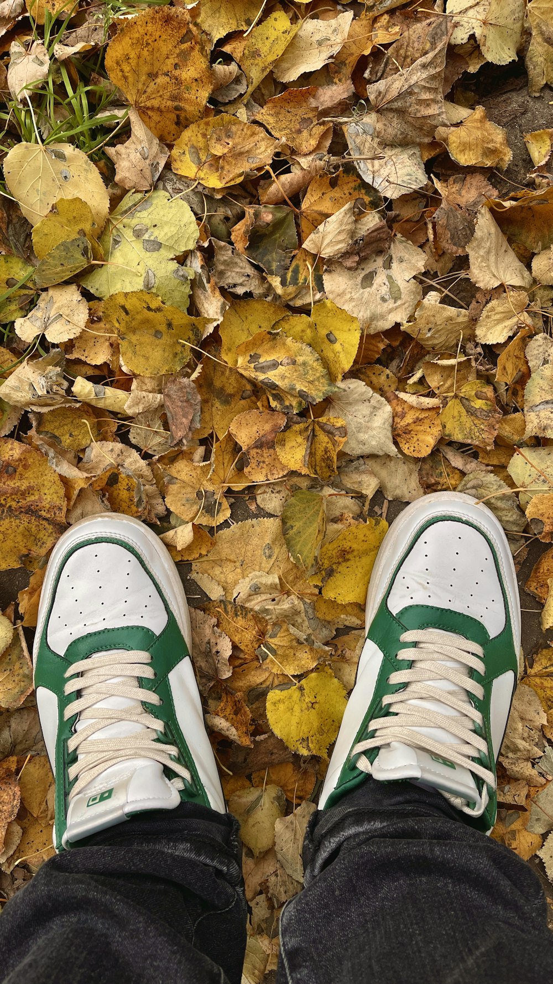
The green leaf @ 147,248: how wide?
A) 17.9 centimeters
B) 79.8 centimeters
C) 37.8 centimeters
D) 8.5 centimeters
-> D
The green and white sneaker @ 119,682: how wide?
A) 24.7 centimeters
B) 17.0 centimeters
C) 11.8 centimeters
D) 35.7 centimeters
-> C
The perforated toe cap @ 452,575: how wide?
A) 87.6 centimeters
B) 8.3 centimeters
C) 18.3 centimeters
D) 40.0 centimeters
-> B
The yellow leaf @ 161,70: how wide?
A) 20.2 centimeters
B) 13.5 centimeters
C) 9.0 centimeters
-> C
The shoe tongue @ 118,780: how wide?
A) 6.9 centimeters
B) 13.8 centimeters
-> A
What is the depth value of the green and white sneaker @ 119,682?
A) 51.7 centimeters
B) 188.0 centimeters
C) 358.4 centimeters
D) 98.6 centimeters
-> A
